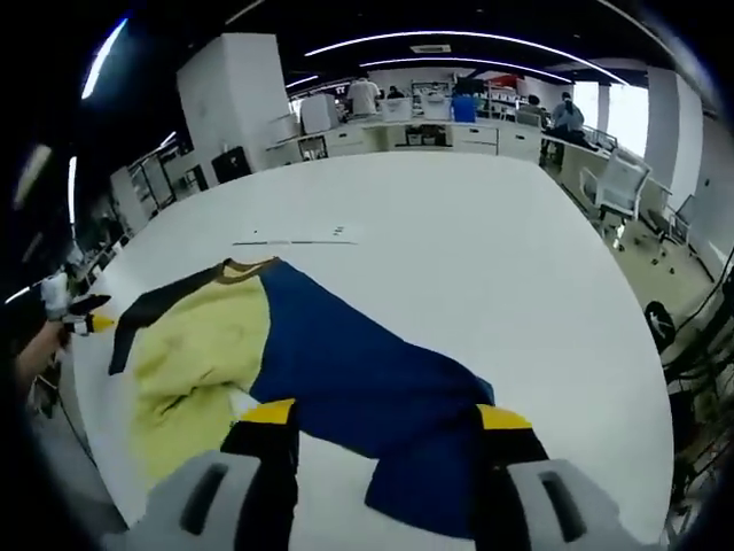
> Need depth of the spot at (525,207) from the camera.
It's roughly 0.403 metres from the lens.
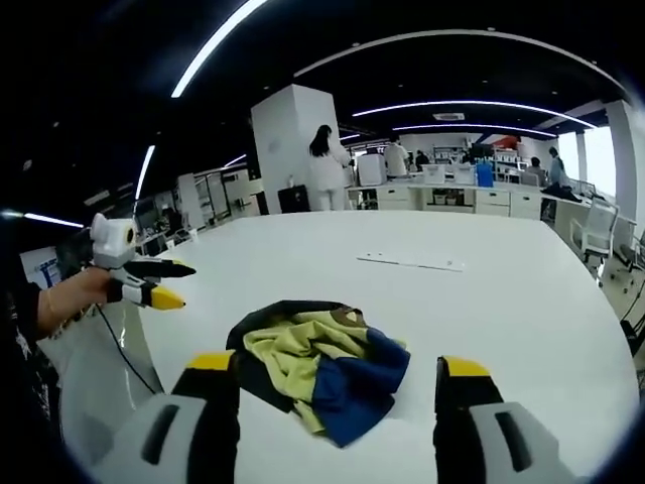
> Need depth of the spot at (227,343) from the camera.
It's roughly 0.326 metres from the lens.
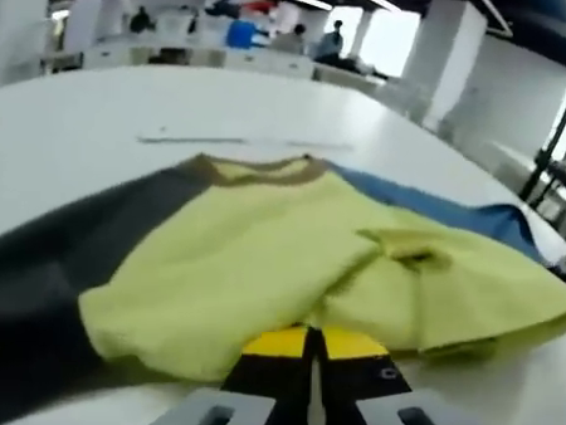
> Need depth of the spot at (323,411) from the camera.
It's roughly 0.090 metres from the lens.
